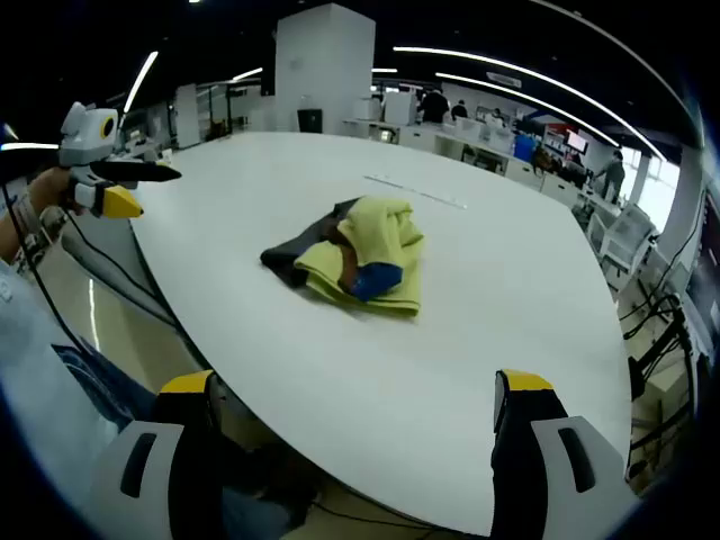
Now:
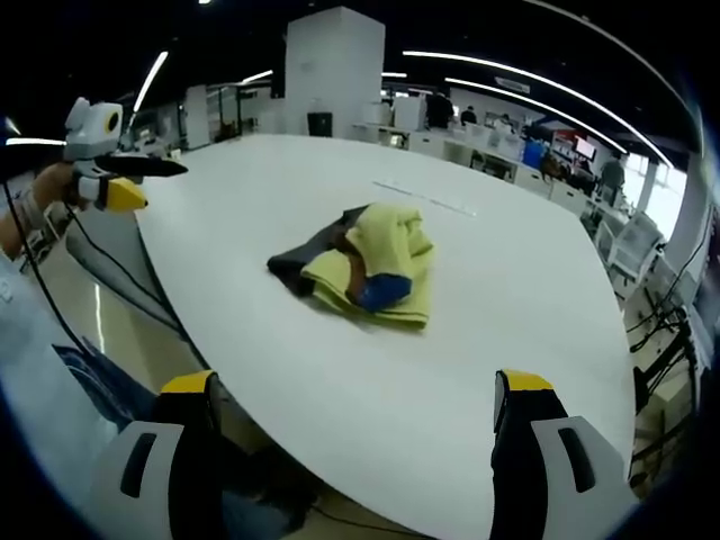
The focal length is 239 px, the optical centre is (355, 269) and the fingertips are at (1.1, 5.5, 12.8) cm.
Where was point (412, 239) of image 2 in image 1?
[402, 230]
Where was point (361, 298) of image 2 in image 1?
[354, 288]
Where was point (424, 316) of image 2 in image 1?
[416, 304]
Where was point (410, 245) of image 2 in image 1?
[400, 236]
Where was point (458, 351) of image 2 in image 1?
[450, 339]
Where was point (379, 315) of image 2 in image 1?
[371, 303]
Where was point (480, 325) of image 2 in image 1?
[472, 314]
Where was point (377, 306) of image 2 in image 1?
[369, 294]
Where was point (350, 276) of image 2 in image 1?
[342, 266]
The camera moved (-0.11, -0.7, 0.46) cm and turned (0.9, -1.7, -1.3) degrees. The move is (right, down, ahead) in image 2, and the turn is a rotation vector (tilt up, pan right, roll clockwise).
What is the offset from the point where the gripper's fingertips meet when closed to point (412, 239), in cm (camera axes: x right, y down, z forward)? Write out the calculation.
In image 1: (402, 230)
Lens distortion: small
With the camera's turn undone = (402, 230) rotated by (-0.9, 1.7, 1.3) degrees = (410, 235)
Shift in y = 235 - 239 = -4 px, too small to triangulate
Depth by eye: about 33.7 cm
Right of the camera: about 8.2 cm
Down from the camera: about -4.5 cm
From the fingertips = (right, down, depth) - fingertips = (8.2, -4.5, 33.7) - (1.1, 5.5, 12.8) = (7.1, -10.0, 20.9) cm
Between the fingers? no
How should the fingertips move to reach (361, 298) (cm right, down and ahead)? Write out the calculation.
In image 1: (354, 288)
Lens distortion: small
With the camera's turn undone = (354, 288) rotated by (-0.9, 1.7, 1.3) degrees = (361, 292)
Shift in y = 292 - 298 = -6 px, too small to triangulate
Depth by eye: about 26.4 cm
Right of the camera = (x - centre x) * depth / focal length = (361 - 355) * 26.4 / 239 = 0.7 cm
Down from the camera = (y - centre y) * depth / focal length = (298 - 269) * 26.4 / 239 = 3.2 cm
From the fingertips = (right, down, depth) - fingertips = (0.7, 3.2, 26.4) - (1.1, 5.5, 12.8) = (-0.4, -2.3, 13.6) cm
Between the fingers? no
